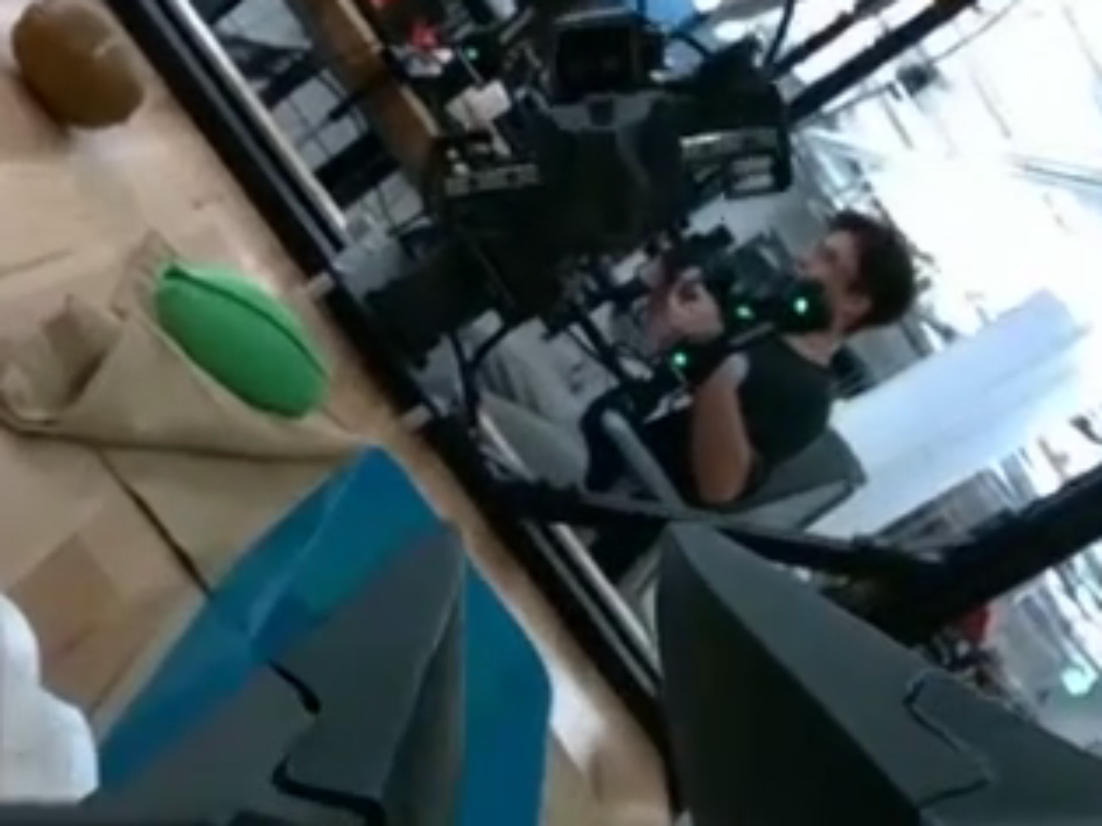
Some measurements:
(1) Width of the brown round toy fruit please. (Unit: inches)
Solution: 1.9
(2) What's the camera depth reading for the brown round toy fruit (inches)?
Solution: 20.6
